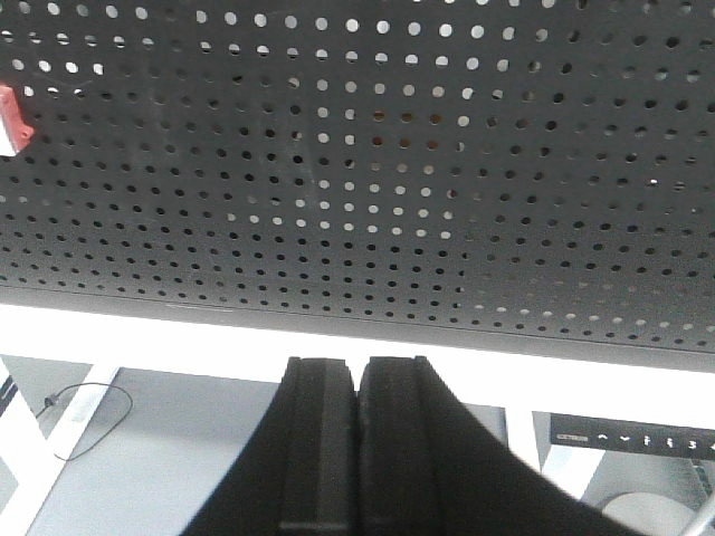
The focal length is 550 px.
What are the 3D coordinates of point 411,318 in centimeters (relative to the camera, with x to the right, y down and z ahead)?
(4.0, 5.1, 41.5)

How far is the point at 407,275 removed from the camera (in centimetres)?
38.7

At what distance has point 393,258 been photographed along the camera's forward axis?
14.88 inches

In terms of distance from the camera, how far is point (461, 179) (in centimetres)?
33.5

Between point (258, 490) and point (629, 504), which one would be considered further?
point (629, 504)

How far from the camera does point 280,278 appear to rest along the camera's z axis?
0.40 meters

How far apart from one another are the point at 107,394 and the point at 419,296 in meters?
1.19

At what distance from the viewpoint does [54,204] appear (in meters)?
0.38

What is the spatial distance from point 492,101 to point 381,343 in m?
0.20

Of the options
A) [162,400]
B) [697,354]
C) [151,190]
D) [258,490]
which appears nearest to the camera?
[258,490]

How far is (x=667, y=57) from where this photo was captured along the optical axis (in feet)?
0.92

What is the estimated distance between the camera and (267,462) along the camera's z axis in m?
0.08

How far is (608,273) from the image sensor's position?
1.220ft

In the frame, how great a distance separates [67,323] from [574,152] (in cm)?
38.8

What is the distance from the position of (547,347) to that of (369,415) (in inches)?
13.89

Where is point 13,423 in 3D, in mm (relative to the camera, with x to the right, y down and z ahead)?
(-661, 334, 1071)

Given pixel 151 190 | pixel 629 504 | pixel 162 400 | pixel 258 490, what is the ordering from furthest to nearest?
pixel 162 400 → pixel 629 504 → pixel 151 190 → pixel 258 490

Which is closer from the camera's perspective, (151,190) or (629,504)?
(151,190)

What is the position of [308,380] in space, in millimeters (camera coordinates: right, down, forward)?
(-9, 24, 101)

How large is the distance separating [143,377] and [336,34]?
1289mm

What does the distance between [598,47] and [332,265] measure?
0.21 meters

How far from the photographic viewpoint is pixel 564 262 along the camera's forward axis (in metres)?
0.37

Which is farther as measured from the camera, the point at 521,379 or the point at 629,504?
the point at 629,504
